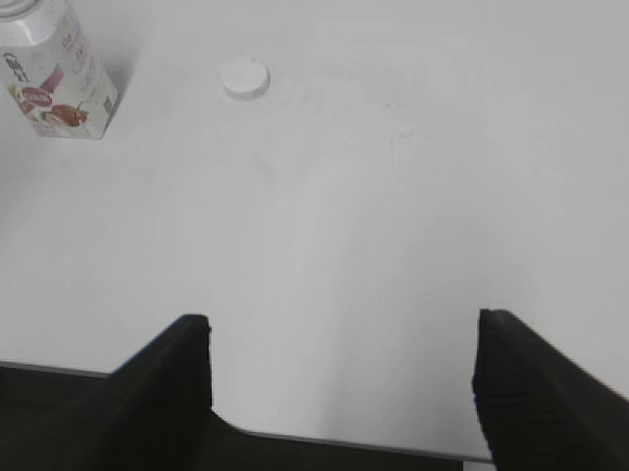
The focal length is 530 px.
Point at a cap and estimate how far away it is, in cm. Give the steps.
Pixel: (244, 75)
Endpoints: (222, 78), (269, 78)
Apparent span = 269 - 222 = 47 px
Actual span: about 4.0 cm
Depth = focal length * actual span / apparent span = 530 * 4.0 / 47 = 45.1 cm
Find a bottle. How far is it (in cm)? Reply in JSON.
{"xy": [59, 84], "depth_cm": 38.3}
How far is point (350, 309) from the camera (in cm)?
35.8
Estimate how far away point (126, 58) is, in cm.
47.1
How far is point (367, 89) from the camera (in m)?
0.447
